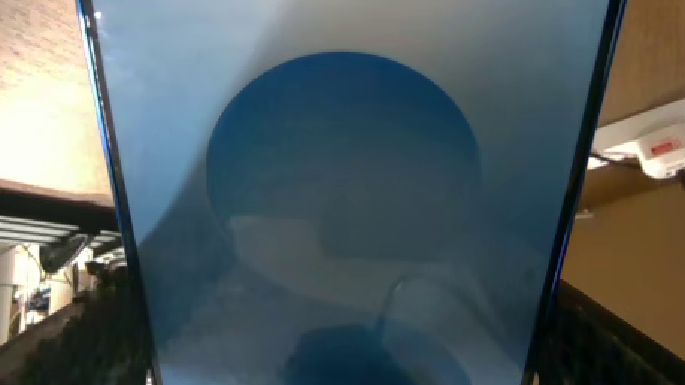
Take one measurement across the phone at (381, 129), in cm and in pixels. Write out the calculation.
Physical span ~ 7.4 cm
Endpoints: (103, 129), (593, 129)
Span in pixels = 593 - 103 = 490 px
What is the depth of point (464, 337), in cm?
8.7
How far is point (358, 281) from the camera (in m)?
0.083
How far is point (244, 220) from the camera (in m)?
0.078
